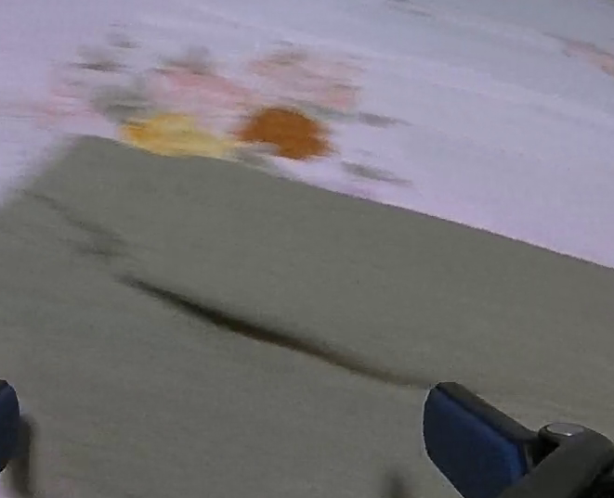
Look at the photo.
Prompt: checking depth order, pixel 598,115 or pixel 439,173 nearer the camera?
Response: Pixel 439,173.

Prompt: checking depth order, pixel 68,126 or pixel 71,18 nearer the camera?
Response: Pixel 68,126.

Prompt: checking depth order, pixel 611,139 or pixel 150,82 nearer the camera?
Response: Pixel 150,82.

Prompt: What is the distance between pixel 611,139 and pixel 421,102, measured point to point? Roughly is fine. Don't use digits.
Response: One hundred sixty-six millimetres.

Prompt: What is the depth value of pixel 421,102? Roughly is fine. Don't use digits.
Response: Four hundred eighty-two millimetres.

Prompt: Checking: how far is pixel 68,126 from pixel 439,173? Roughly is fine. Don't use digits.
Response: Two hundred twelve millimetres.

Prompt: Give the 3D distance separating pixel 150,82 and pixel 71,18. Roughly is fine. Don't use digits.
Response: One hundred six millimetres.

